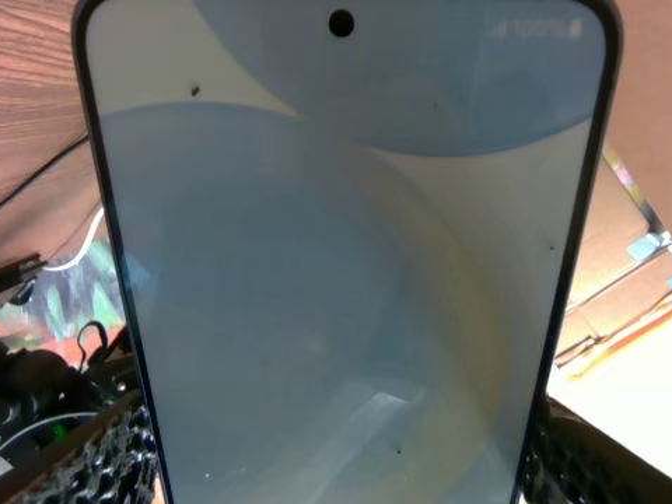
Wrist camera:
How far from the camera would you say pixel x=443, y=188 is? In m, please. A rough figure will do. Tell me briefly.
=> Somewhere near 0.07 m.
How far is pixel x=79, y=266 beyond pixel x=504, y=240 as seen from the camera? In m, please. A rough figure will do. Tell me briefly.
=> The gap is 0.99 m.
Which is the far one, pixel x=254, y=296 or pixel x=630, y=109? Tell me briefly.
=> Pixel x=630, y=109 is further away.
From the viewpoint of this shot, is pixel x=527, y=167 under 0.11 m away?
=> yes
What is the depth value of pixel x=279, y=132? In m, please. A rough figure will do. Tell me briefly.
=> That's 0.07 m.
